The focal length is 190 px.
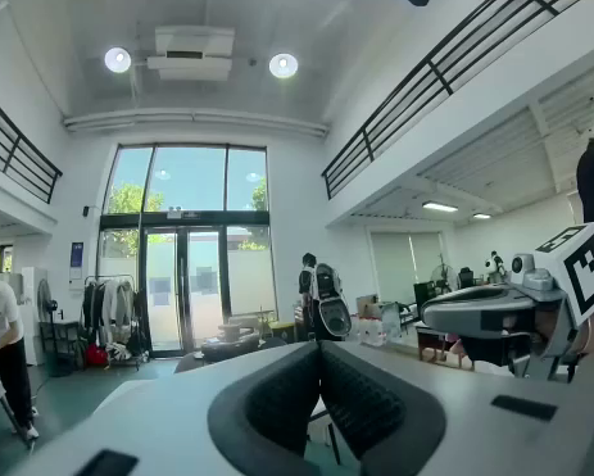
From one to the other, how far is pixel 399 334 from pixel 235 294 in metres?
4.293

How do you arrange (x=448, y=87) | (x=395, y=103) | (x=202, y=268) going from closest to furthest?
(x=448, y=87) → (x=395, y=103) → (x=202, y=268)

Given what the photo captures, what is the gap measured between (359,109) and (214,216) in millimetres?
4350

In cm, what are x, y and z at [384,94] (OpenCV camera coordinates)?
(173.4, -305.2, 330.4)

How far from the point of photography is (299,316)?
3.563 m

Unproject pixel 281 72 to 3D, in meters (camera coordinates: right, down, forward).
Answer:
(-0.448, -3.847, 3.790)

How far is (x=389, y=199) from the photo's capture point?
4431 millimetres

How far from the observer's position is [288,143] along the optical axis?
5579 mm

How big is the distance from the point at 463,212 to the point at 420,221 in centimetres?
169.9

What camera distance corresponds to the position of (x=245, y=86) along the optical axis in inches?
185.01

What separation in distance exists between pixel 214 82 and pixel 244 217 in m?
3.888

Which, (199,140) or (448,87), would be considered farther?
(199,140)

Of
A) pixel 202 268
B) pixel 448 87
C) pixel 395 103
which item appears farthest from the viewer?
pixel 202 268

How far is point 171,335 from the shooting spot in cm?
371.5

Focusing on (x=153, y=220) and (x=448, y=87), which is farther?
(x=153, y=220)

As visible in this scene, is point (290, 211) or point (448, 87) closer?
point (448, 87)

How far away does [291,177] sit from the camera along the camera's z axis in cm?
536.0

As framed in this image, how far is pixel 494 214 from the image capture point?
5252 millimetres

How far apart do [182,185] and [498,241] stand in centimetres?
1069.5

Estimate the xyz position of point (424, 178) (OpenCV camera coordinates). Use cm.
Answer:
(255.3, -124.5, 338.3)

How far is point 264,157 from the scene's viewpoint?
18.420ft

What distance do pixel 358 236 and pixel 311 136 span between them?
139.87 inches

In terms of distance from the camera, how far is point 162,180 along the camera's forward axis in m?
4.507
